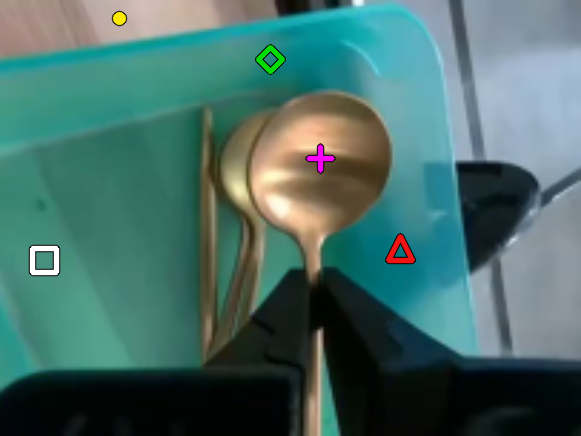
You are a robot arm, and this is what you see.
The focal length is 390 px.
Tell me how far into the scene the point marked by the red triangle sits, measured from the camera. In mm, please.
139 mm from the camera.
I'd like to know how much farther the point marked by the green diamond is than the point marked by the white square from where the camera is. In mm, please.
Close to 24 mm.
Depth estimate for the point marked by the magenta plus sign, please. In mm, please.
103 mm or so.
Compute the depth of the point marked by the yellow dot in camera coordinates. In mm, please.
122 mm, roughly.
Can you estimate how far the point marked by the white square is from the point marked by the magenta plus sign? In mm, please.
Close to 90 mm.
